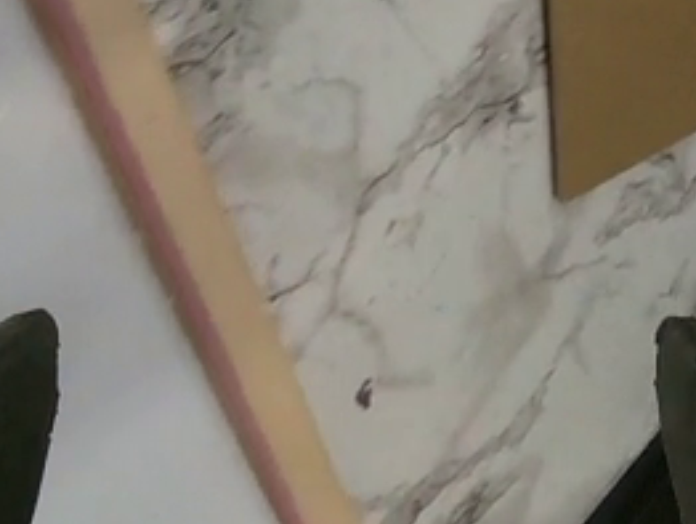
- how far away is the surface at 285,14 from the camera in this shot
A rough figure will do.
- 27 centimetres
- how far away is the surface at 686,43 from the camera in this shot
A rough figure will do.
- 40 centimetres
- how far away is the surface at 81,214 from the camera in this shot
A rough figure will do.
- 24 centimetres
- how far away is the surface at 293,307 from the camera in this shot
A rough figure will do.
- 29 centimetres
- how far away is the surface at 6,461 from the camera in this shot
A rough figure will do.
- 13 centimetres
- how far away is the surface at 410,344 from the camera in this shot
A rough figure will do.
- 33 centimetres
- What's the camera's distance to the surface at 128,368? A rough figure will do.
- 26 centimetres
- In three-dimensional space, how far apart are the surface at 6,461 and the surface at 293,307? A rough figure will do.
- 16 centimetres
